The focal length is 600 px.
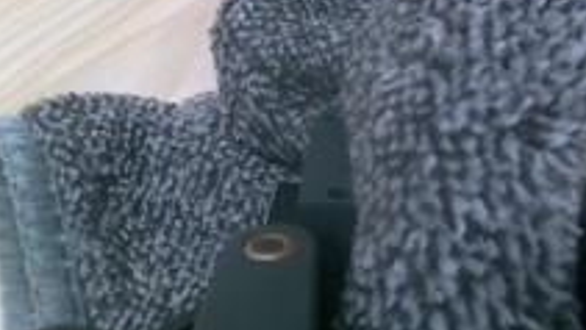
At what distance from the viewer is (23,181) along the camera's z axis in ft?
0.306

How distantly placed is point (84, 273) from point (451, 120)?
0.059 meters

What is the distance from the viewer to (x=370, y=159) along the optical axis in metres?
0.069

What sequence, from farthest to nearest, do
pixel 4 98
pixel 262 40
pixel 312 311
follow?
pixel 4 98 → pixel 262 40 → pixel 312 311

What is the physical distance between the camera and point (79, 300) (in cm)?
9.3

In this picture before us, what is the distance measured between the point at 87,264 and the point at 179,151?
2.1cm

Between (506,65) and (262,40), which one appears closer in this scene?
(506,65)

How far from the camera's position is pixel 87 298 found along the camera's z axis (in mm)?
94

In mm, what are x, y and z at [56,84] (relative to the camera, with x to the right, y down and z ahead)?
(-50, -18, 135)

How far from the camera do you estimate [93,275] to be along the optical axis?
94 millimetres

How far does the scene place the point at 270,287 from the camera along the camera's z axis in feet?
0.203

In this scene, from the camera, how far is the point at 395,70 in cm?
6.8

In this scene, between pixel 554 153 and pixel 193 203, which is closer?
pixel 554 153

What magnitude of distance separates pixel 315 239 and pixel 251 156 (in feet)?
0.097

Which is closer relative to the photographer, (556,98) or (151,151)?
(556,98)

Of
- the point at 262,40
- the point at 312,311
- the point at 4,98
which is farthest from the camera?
the point at 4,98

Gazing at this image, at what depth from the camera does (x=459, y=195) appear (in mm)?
61

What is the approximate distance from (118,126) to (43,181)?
0.013 m

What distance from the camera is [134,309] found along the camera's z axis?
0.095 meters

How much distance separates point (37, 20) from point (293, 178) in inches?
3.14

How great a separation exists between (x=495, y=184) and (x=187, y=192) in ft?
0.170

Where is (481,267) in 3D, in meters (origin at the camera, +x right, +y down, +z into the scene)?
(0.019, 0.010, 0.059)

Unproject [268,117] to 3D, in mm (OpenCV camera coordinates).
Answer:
(-4, -7, 94)
